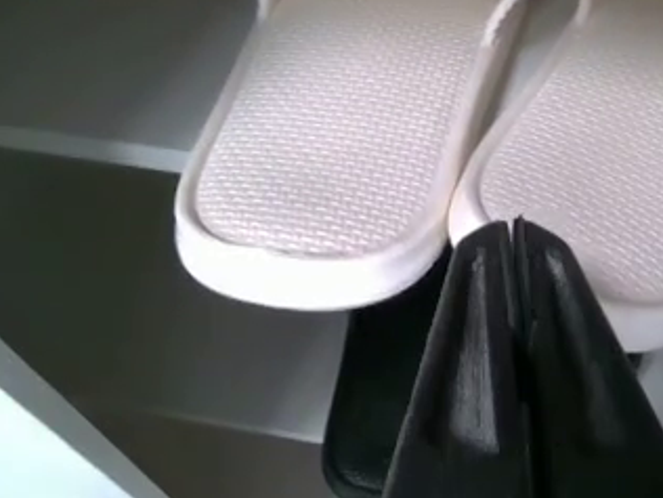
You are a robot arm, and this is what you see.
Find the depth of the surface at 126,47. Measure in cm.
around 31.8 centimeters
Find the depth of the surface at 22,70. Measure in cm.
around 31.6 centimeters
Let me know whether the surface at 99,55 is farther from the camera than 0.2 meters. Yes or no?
yes
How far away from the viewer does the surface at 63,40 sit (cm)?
around 32.3 centimeters
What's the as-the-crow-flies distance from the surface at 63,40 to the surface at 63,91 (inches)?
around 1.2 inches
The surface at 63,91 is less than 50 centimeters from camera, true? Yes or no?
yes
